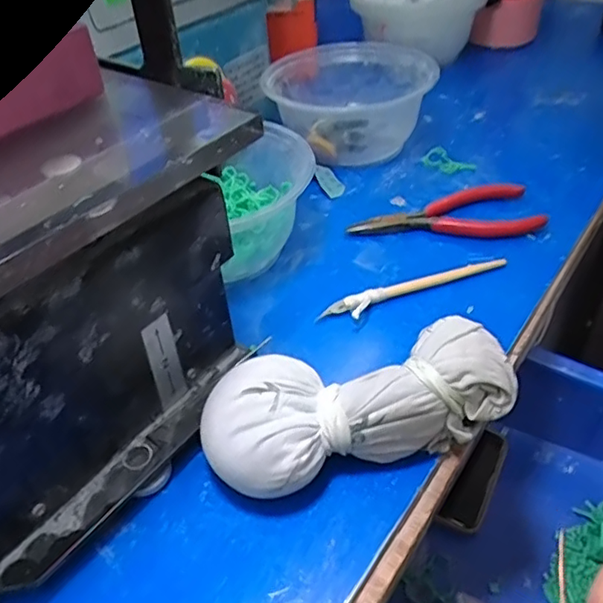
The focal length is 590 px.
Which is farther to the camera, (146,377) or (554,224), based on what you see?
(554,224)

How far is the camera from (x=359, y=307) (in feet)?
1.08

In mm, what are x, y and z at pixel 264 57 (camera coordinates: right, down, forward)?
(-29, -195, 469)

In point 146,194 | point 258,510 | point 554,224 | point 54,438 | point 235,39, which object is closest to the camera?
point 146,194

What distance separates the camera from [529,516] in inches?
15.23

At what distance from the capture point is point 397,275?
1.173 ft

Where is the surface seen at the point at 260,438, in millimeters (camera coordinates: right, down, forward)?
(-16, 54, 234)

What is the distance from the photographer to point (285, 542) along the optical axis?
23.8 centimetres

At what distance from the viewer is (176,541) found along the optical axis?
0.796ft

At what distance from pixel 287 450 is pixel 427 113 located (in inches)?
15.14

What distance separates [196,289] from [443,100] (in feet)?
1.27

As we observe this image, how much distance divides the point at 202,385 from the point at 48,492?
0.08m

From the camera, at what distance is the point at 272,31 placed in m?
0.56

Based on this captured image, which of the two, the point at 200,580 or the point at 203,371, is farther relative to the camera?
the point at 203,371

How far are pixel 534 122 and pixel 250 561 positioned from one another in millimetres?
437

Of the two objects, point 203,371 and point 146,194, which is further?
point 203,371

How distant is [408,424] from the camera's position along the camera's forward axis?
0.809 ft

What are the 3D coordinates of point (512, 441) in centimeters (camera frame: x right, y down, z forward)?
(15.3, 10.2, 42.5)

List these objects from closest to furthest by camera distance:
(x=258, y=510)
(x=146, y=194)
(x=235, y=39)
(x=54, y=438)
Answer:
(x=146, y=194)
(x=54, y=438)
(x=258, y=510)
(x=235, y=39)

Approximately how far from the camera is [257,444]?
0.23m

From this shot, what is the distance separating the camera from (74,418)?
22.8 centimetres

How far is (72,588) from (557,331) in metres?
0.83

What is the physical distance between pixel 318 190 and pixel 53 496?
0.28 metres
